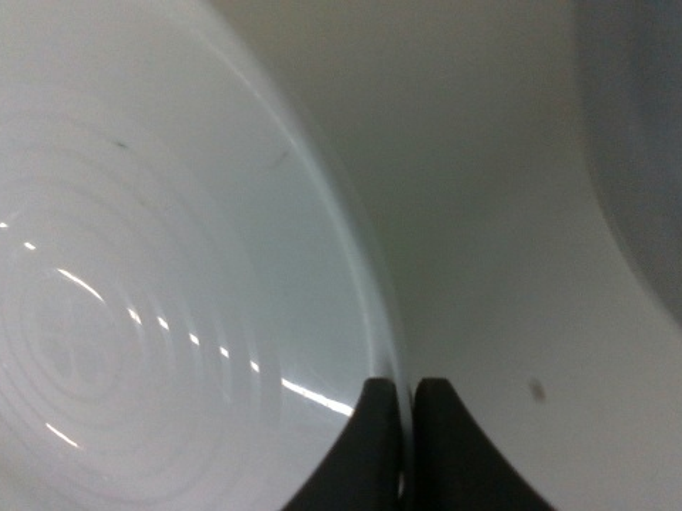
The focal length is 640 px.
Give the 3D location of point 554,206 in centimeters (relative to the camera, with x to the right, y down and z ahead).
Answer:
(5.3, -1.2, 15.6)

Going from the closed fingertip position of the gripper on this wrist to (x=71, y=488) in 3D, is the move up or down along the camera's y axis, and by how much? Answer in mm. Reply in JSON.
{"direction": "down", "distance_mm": 27}

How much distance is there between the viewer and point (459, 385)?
0.17 m

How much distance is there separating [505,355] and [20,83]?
0.13 meters

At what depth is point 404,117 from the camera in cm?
16.1

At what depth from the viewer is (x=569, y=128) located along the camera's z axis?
152 millimetres

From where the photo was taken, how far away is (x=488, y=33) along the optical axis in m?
0.15

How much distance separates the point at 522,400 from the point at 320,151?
8.4cm

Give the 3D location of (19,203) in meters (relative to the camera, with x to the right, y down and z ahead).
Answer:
(-0.070, -0.011, 0.143)

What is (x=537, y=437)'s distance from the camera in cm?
16.8

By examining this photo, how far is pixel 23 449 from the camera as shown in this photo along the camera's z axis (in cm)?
16.6

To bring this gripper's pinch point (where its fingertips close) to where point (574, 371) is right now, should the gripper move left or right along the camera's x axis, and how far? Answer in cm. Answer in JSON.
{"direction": "right", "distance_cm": 4.7}

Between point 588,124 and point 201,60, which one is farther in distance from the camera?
point 588,124

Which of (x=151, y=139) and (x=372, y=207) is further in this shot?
(x=372, y=207)

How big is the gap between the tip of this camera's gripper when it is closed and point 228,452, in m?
0.05

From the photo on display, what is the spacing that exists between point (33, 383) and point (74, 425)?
14mm

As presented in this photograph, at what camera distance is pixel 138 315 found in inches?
5.61

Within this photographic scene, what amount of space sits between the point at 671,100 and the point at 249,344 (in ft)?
0.36

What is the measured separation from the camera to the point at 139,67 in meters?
0.13

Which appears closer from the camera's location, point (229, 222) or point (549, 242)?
point (229, 222)

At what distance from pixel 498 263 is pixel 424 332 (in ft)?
0.09

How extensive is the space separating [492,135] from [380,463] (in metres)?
0.10

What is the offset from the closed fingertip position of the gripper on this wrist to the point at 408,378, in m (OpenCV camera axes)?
(0.006, 0.001, 0.052)

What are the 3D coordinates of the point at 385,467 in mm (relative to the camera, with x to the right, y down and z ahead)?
(6, 29, 87)

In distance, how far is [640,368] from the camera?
0.518 feet
